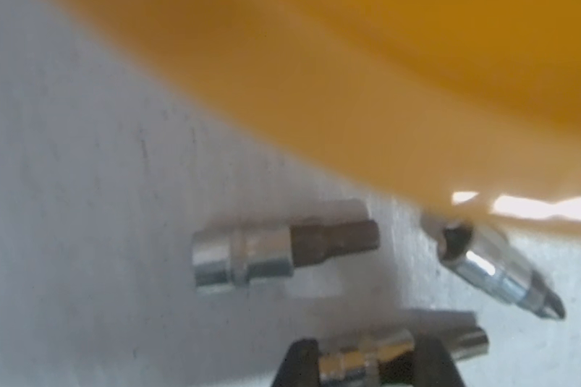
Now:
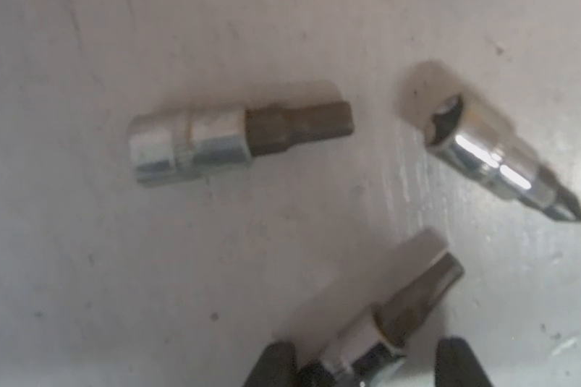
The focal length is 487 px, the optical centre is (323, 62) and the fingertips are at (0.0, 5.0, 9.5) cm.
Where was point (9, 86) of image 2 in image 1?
[80, 201]
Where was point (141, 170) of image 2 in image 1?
[200, 278]
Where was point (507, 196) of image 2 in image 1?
[506, 301]
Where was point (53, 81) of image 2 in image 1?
[120, 197]
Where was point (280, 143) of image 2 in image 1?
[318, 257]
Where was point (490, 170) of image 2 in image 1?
[493, 281]
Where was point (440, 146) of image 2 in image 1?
[453, 261]
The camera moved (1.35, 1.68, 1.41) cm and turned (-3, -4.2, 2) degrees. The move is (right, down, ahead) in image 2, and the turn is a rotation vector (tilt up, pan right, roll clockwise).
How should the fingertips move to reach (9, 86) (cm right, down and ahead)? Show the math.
Same point in image 1: (80, 201)
Lens distortion: small
Without the rotation = (80, 201) rotated by (3, 4.2, -2) degrees = (130, 177)
Disparity in x = 130 - 9 = 121 px
Pixels from centre = 130 - 323 = -193 px
Depth = (focal length × move right - pixels from centre × move ahead) / disparity = (487 × 1.35 - (-193) × 1.41) / 121 = (657.45 - (-272.13)) / 121 = 929.58 / 121 = 7.7 cm
Right of the camera = (x - centre x) × depth / focal length = (9 - 323) × 7.7 / 487 = -5.0 cm
Down from the camera = (y - centre y) × depth / focal length = (86 - 62) × 7.7 / 487 = 0.4 cm
From the fingertips = (right, down, depth) - fingertips = (-5.0, 0.4, 7.7) - (0.0, 5.0, 9.5) = (-5.0, -4.6, -1.8) cm
Would the fingertips close on that exact spot? no
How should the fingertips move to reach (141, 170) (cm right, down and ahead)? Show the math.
Same point in image 1: (200, 278)
Lens distortion: small
Without the rotation = (200, 278) rotated by (3, 4.2, -2) degrees = (246, 249)
Disparity in x = 246 - 141 = 105 px
Pixels from centre = 246 - 323 = -77 px
Depth = (focal length × move right - pixels from centre × move ahead) / disparity = (487 × 1.35 - (-77) × 1.41) / 105 = (657.45 - (-108.57)) / 105 = 766.02 / 105 = 7.3 cm
Right of the camera = (x - centre x) × depth / focal length = (141 - 323) × 7.3 / 487 = -2.7 cm
Down from the camera = (y - centre y) × depth / focal length = (170 - 62) × 7.3 / 487 = 1.6 cm
From the fingertips = (right, down, depth) - fingertips = (-2.7, 1.6, 7.3) - (0.0, 5.0, 9.5) = (-2.7, -3.4, -2.2) cm
Would the fingertips close on that exact spot? no
